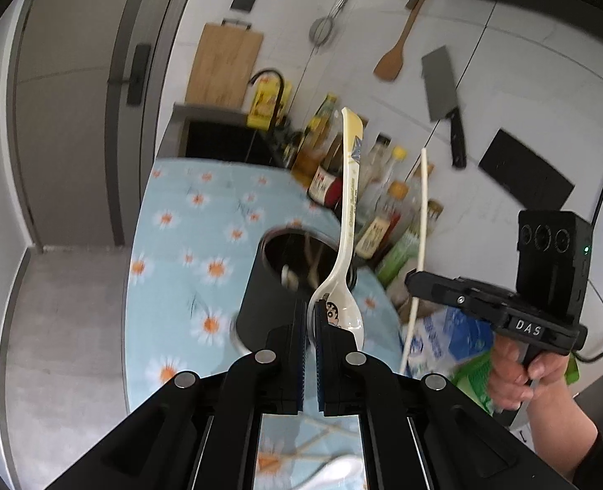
Is the surface at (329, 451) nearer the camera than the surface at (495, 106), or is it the reverse? Reply in plain English. -> The surface at (329, 451) is the nearer one.
Depth check: which is nearer the camera, the surface at (159, 367) or the surface at (429, 267)? Reply in plain English. -> That would be the surface at (159, 367).
So how far away from us is the surface at (208, 333) in this picture, in centimeters? Reply in plain English. -> Somewhere near 32.3 cm.
From where the camera stands, is the surface at (284, 360) or the surface at (435, 173) closer? Reply in plain English. -> Should be the surface at (284, 360).
